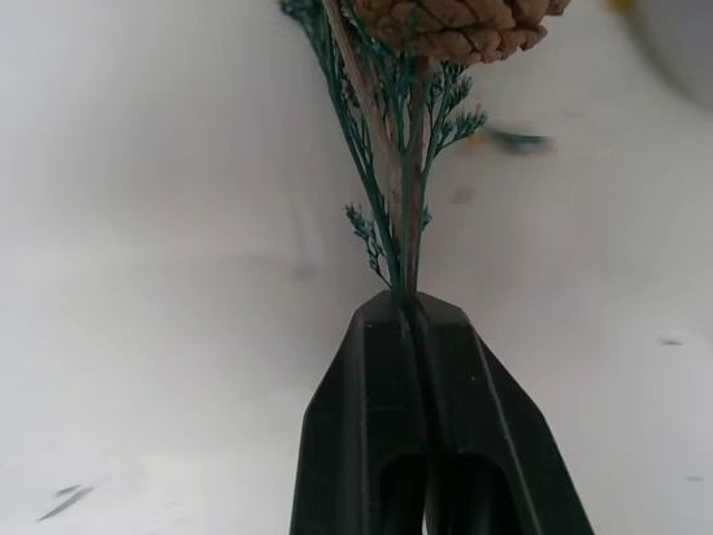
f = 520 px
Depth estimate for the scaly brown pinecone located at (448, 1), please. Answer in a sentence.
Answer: In this image, the depth of the scaly brown pinecone located at (448, 1) is roughly 81 mm.
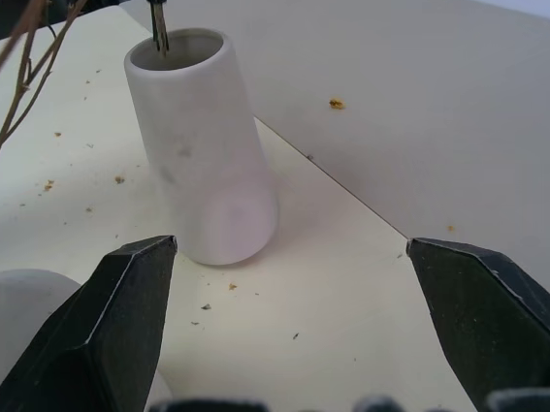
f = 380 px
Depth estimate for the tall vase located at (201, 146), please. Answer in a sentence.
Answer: In this image, the depth of the tall vase located at (201, 146) is roughly 204 mm.
